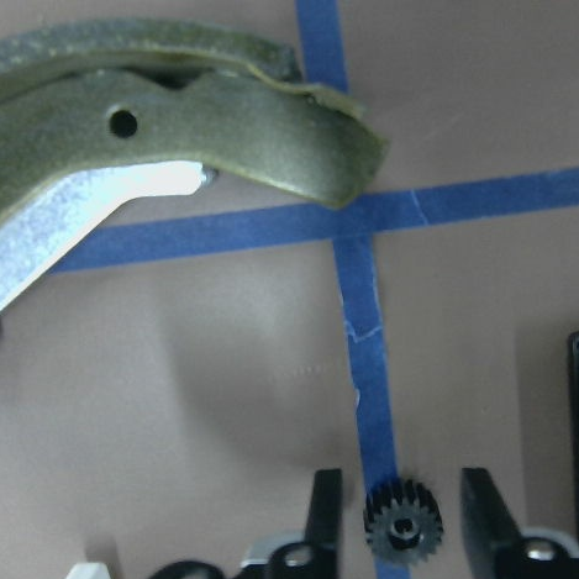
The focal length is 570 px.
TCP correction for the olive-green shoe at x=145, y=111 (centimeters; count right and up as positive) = -5.8, 10.2
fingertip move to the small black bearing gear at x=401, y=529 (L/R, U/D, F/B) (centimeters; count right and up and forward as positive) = 0.0, -0.5, -0.4
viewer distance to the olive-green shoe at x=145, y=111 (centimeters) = 12.5
